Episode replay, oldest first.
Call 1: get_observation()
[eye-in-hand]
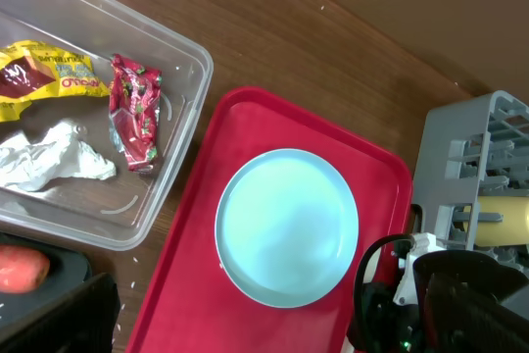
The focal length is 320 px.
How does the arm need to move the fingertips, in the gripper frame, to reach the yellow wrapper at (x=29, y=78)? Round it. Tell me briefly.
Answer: Move 21 cm left, 3 cm up and 21 cm forward.
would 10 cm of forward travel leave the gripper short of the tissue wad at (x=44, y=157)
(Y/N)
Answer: Y
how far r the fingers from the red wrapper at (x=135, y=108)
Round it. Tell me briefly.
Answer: The gap is 29 cm.
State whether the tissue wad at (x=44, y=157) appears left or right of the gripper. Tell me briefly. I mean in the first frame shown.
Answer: Pretty sure it's left.
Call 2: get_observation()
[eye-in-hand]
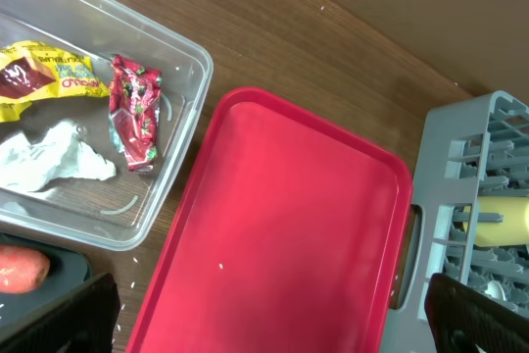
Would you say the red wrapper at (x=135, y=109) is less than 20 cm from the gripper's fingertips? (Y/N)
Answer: N
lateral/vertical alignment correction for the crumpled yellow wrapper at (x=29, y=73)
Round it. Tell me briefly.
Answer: About 21 cm left and 3 cm up.
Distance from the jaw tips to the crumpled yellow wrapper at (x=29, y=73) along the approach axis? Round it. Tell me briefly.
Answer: About 21 cm.
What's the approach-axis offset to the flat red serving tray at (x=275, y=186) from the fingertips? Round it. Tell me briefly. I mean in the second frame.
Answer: I'd say 28 cm.
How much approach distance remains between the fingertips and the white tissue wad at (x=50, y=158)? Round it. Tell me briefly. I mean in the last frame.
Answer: Approximately 20 cm.
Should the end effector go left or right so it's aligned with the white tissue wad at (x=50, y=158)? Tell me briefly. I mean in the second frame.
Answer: Left, I think.
